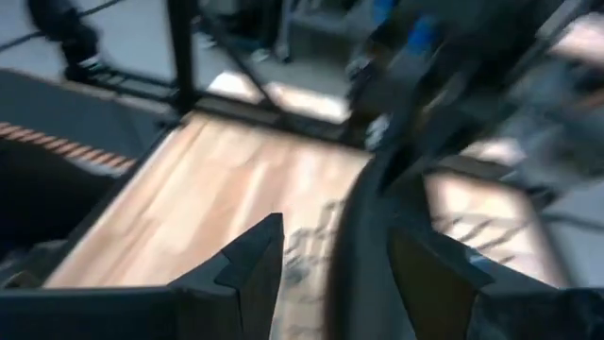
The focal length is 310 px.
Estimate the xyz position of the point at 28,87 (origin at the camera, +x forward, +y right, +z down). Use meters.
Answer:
(1.704, -1.544, -0.476)

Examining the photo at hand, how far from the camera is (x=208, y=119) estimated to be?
646mm

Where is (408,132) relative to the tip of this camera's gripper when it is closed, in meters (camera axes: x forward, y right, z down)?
(0.089, 0.058, -0.044)

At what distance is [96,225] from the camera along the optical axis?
1.425 feet

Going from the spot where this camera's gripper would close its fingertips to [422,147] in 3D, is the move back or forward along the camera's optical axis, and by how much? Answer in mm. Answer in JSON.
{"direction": "forward", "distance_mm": 85}

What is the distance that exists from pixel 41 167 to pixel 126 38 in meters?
2.14

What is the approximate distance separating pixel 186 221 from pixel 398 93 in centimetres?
38.0

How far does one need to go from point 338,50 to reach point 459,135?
2.95 meters

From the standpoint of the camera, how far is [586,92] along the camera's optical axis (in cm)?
213.5

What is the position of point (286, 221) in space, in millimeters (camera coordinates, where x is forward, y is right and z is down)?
(495, -27, 80)

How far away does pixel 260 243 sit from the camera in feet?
0.26

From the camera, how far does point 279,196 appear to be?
0.53 metres

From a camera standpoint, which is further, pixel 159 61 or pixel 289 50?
pixel 289 50

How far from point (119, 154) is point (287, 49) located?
4.933 feet

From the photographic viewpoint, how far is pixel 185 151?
56.7 cm

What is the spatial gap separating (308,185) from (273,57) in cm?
226.8

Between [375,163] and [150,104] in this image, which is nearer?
[375,163]

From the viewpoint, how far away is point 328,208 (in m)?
0.53

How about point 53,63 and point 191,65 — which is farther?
point 53,63

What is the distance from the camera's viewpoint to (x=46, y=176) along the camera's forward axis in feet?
1.76

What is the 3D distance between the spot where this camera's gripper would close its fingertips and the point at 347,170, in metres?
0.50

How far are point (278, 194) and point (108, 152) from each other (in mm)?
1327

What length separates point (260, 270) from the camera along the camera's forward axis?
0.252ft

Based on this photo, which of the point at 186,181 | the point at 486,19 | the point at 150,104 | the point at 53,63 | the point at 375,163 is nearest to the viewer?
the point at 486,19

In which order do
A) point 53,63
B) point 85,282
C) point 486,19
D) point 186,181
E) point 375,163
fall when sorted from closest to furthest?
point 486,19, point 375,163, point 85,282, point 186,181, point 53,63

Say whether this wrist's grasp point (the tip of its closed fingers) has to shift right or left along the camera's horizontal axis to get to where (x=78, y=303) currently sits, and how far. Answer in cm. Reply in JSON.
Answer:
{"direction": "left", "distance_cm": 3.6}

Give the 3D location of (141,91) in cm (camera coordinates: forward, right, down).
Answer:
(65.7, -35.1, -17.5)
